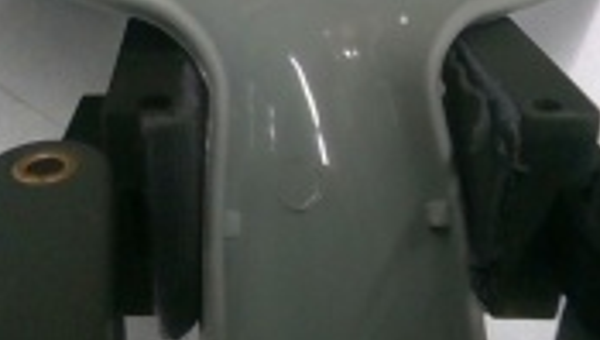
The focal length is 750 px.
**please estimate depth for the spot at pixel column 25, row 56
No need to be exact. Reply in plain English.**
Along the camera's viewing axis, the spot at pixel column 25, row 56 is 11 centimetres out.

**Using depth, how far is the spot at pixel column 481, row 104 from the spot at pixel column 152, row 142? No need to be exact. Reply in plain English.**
The direct distance between the spot at pixel column 481, row 104 and the spot at pixel column 152, row 142 works out to 4 centimetres.

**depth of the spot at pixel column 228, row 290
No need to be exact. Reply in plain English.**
By my estimate, the spot at pixel column 228, row 290 is 8 centimetres from the camera.

